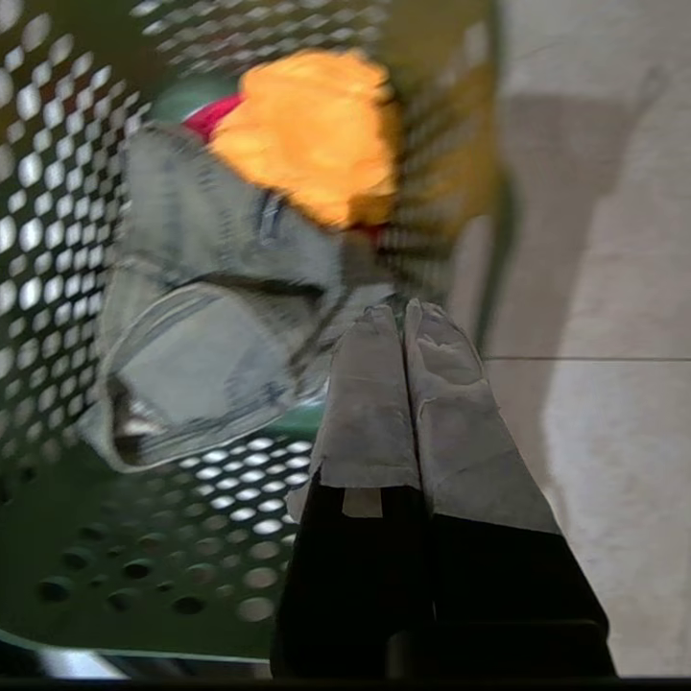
<question>Set the gripper width for the yellow cloth located at <305, 140>: how wide is it? I need it in centimetres.</question>
<answer>13.1</answer>
<question>Hey, which is nearer the camera, the yellow cloth located at <305, 140> or the laundry basket located at <88, 558>?</question>
<answer>laundry basket</answer>
